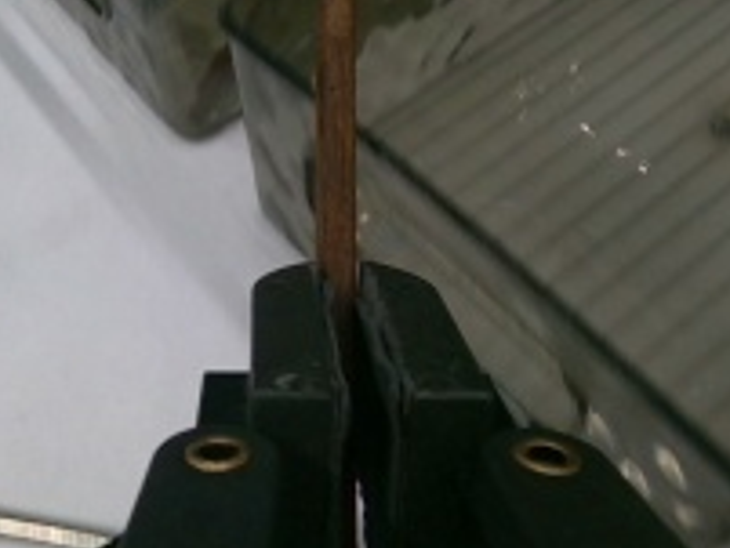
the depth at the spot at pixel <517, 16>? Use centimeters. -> 28.5 cm
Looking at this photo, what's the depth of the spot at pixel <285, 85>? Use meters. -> 0.172 m
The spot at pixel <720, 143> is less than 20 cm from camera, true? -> no
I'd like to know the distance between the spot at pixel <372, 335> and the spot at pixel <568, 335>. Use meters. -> 0.065 m
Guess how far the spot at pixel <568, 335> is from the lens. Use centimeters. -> 14.4 cm
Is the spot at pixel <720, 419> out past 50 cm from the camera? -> no
